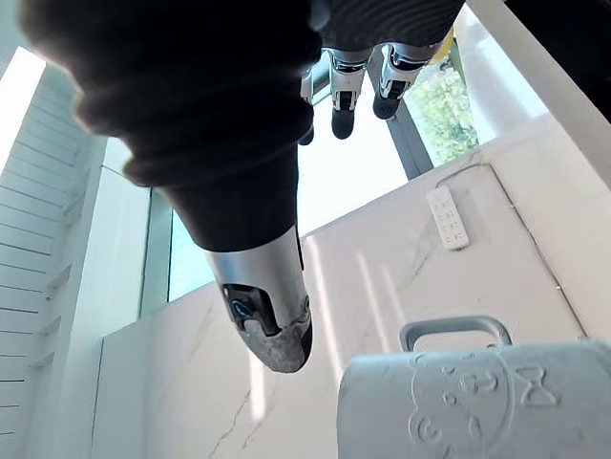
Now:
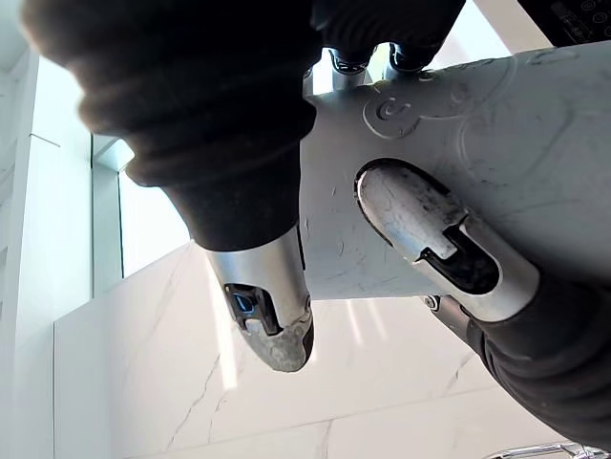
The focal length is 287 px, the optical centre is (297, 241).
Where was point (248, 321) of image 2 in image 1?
on the gripper
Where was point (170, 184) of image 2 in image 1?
on the gripper
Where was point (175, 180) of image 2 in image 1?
on the gripper
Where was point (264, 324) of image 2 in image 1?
on the gripper
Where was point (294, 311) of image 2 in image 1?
on the gripper
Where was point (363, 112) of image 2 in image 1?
moved
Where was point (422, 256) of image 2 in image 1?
moved
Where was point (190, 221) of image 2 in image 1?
on the gripper
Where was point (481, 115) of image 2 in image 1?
moved
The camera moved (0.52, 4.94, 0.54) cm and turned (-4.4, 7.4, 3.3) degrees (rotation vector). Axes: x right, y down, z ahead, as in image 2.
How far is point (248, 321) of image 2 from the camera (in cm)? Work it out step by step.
Same point in image 1: it moves with the camera, so can't triangulate
Depth: about 7.3 cm
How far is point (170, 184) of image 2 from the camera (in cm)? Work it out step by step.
Same point in image 1: it moves with the camera, so can't triangulate
Depth: about 6.2 cm
